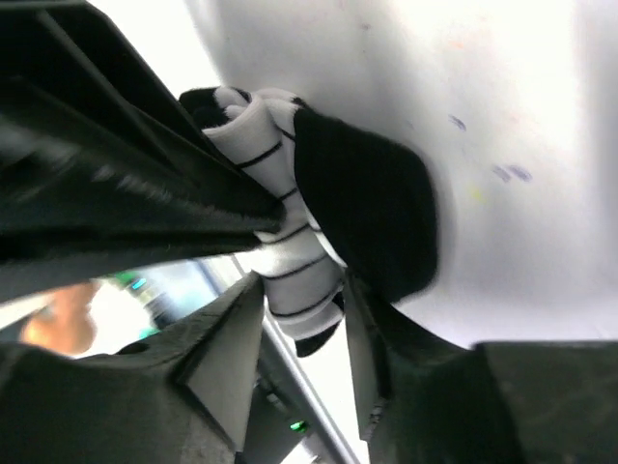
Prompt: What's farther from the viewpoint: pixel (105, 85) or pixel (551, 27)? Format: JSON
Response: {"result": "pixel (105, 85)"}

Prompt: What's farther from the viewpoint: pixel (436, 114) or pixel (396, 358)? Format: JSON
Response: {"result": "pixel (436, 114)"}

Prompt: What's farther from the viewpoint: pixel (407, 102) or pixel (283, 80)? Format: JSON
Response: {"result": "pixel (283, 80)"}

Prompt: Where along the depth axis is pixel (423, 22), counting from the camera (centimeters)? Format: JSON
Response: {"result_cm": 7.8}

